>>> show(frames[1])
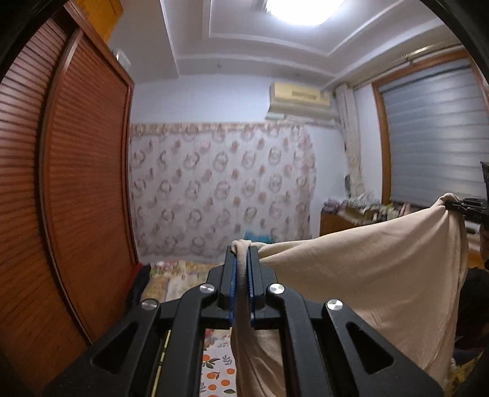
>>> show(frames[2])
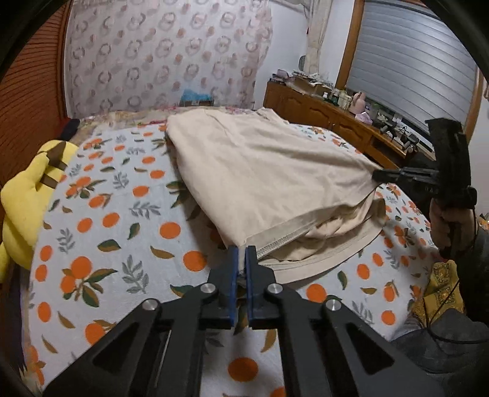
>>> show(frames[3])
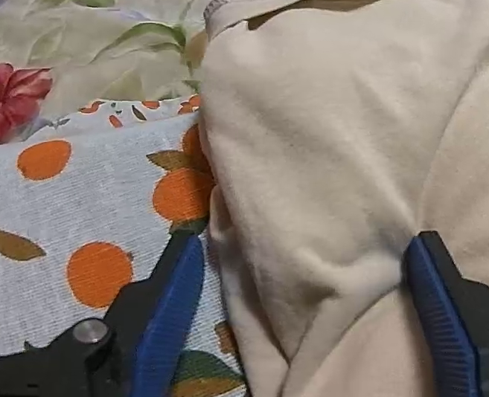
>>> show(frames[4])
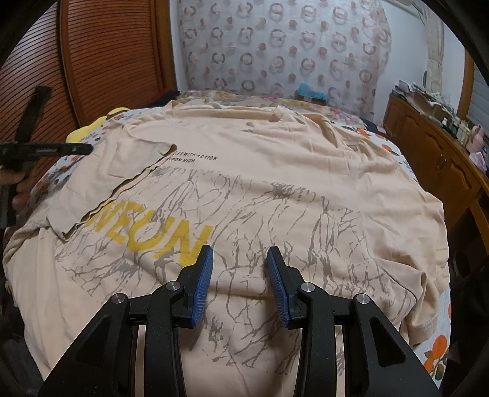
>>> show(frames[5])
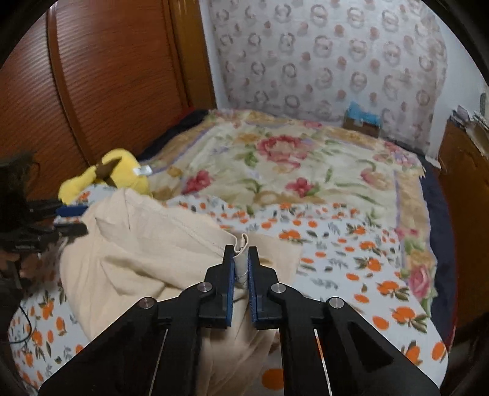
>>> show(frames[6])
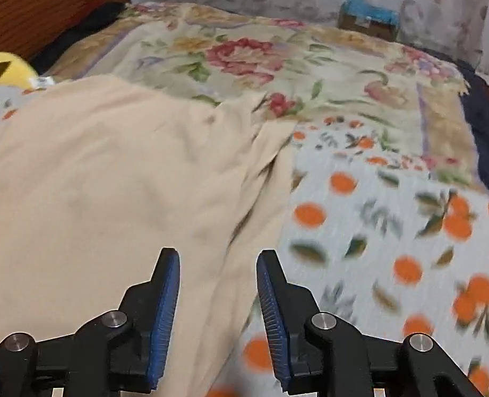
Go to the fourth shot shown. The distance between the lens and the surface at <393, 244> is 0.1 meters.
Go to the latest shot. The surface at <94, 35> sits 1.0 meters from the camera.
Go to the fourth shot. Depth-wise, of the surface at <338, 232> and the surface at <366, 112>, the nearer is the surface at <338, 232>.
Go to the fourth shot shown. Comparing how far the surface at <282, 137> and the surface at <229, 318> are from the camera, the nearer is the surface at <229, 318>.
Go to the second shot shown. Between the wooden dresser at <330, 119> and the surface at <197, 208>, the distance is 1.6 meters.
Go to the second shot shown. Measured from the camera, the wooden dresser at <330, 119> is 1.4 meters away.
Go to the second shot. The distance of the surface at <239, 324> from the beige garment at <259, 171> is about 0.2 meters.
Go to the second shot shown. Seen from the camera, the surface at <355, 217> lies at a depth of 0.2 meters.
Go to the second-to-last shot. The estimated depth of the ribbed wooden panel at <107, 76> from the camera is 0.6 meters.
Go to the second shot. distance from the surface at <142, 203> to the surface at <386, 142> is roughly 1.5 meters
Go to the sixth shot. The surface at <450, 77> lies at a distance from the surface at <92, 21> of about 1.3 meters.
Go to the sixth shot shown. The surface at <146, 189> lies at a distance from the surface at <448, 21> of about 2.0 meters.
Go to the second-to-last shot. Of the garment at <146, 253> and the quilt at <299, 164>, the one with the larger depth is the quilt.
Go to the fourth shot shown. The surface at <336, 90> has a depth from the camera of 1.5 meters.
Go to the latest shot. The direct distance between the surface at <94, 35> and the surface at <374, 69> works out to 1.0 meters.
